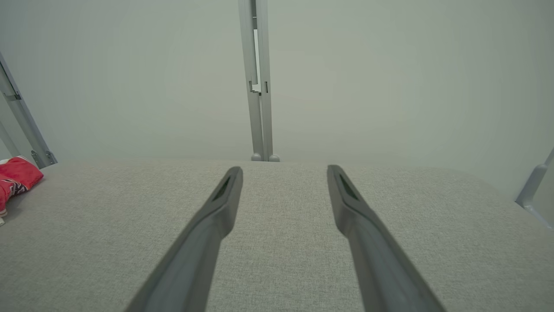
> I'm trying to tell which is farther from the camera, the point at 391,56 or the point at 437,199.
The point at 391,56.
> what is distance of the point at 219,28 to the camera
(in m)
About 0.639 m.
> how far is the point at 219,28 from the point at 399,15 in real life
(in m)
About 0.507 m.
